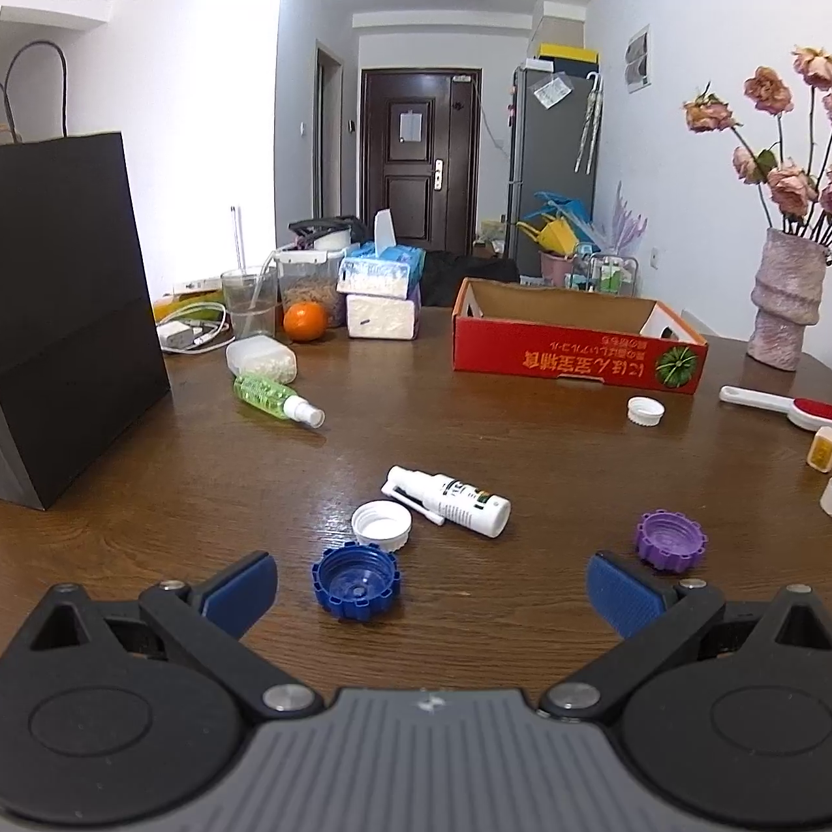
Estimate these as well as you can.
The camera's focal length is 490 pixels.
Of the white spray bottle and the white cap @ (296,408), which one is farther from the camera? Tell me briefly.
My answer is the white cap.
Determine whether the white spray bottle is narrower than 84 mm. Answer yes or no.
yes
What depth does the camera see the black paper bag at? A rough figure will do. Tell me briefly.
It's roughly 302 mm from the lens.
Estimate depth: the blue ridged cap @ (354,578). A rough figure will do. Tell me briefly.
Somewhere near 301 mm.
